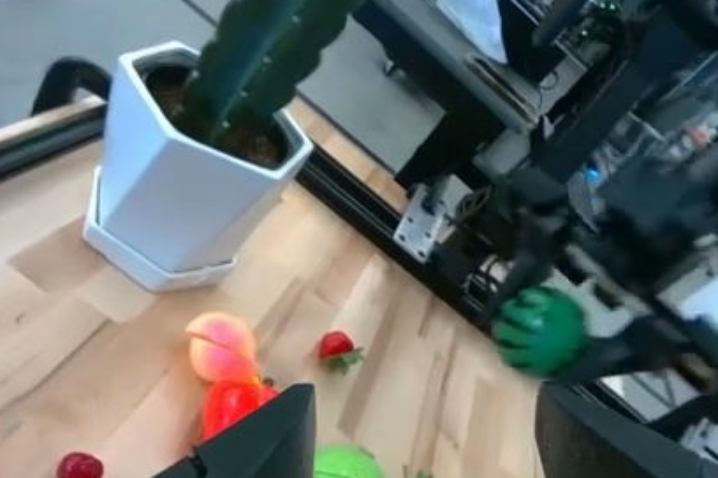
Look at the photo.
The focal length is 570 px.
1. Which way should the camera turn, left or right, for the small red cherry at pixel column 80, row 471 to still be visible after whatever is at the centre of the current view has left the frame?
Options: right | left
left
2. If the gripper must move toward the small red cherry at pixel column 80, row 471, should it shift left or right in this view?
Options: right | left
left
